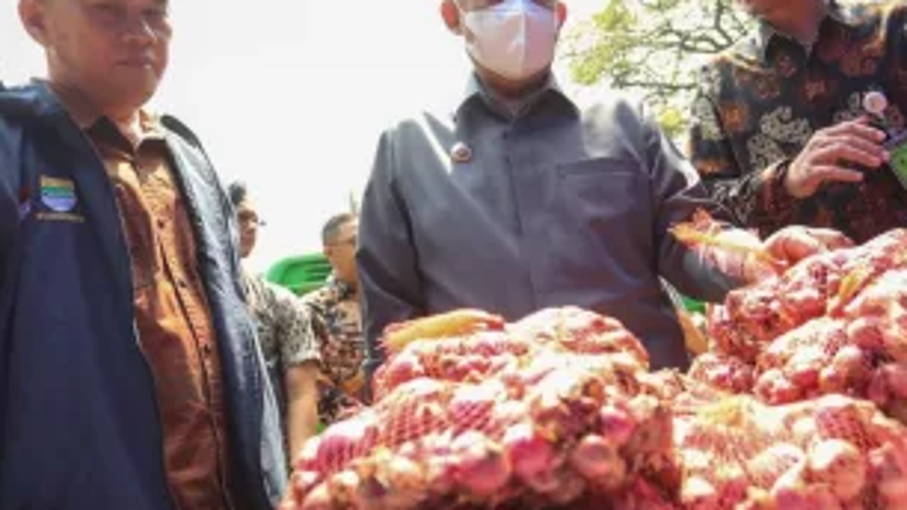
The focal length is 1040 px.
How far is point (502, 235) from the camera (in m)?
1.418
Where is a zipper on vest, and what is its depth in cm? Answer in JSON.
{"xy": [170, 493], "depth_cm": 118.2}
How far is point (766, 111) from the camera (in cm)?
160.9
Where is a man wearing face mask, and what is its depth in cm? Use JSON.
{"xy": [529, 176], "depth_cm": 146.1}
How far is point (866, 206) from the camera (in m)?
1.489
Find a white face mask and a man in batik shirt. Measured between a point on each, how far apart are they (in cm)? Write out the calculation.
White face mask: at (511, 37), depth ≈ 145.6 cm
Man in batik shirt: at (843, 96), depth ≈ 156.9 cm
Offset across the image ≈ 50.0 cm
Depth offset = 156.9 − 145.6 = 11.3 cm
Straight-line distance = √(offset across the image² + depth offset²) = √(50.0² + 11.3²) = 51.3 cm
